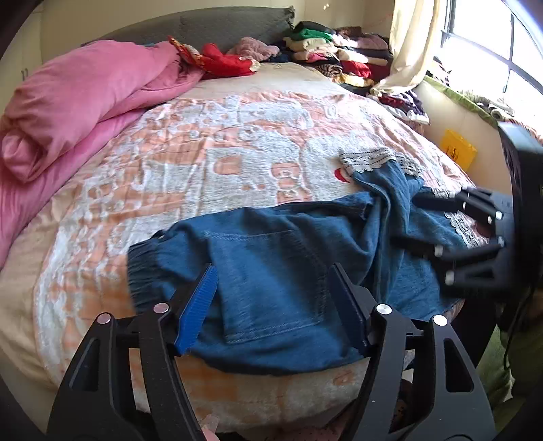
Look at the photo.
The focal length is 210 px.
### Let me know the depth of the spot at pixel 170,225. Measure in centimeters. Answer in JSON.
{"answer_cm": 24.3}

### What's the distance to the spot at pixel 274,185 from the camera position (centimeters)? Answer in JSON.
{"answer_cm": 30.0}

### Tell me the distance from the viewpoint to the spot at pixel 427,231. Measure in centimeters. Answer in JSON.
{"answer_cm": 24.9}

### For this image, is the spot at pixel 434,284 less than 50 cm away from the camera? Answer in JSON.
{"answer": true}

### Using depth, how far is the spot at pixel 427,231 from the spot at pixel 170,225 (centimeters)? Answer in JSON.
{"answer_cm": 36.2}

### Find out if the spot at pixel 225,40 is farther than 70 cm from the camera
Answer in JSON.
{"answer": true}

